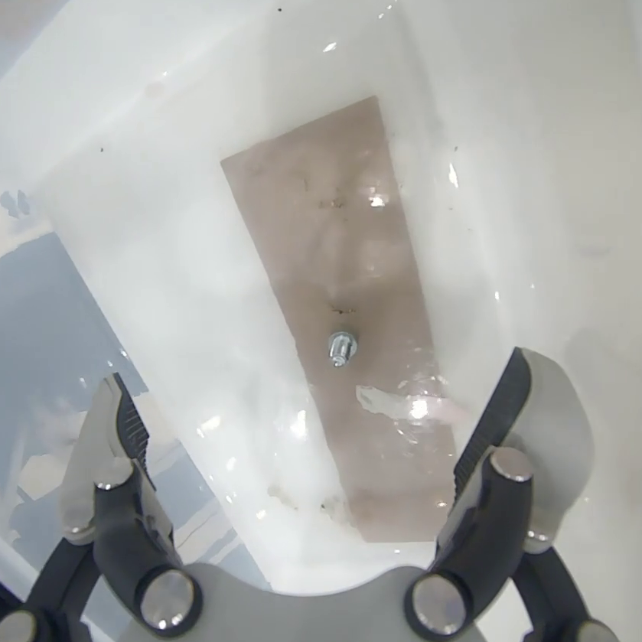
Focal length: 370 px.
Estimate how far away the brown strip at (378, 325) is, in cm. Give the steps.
Real size ≈ 5.7 cm
Edges: (299, 355), (425, 309)
Size in the image = √((425 − 299)² + (355 − 309)²) = 134 px
Depth = focal length × real size / size in the image = 370 × 5.7 / 134 = 15.7 cm
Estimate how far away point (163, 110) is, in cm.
13.2
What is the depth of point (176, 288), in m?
0.17
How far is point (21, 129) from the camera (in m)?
0.15
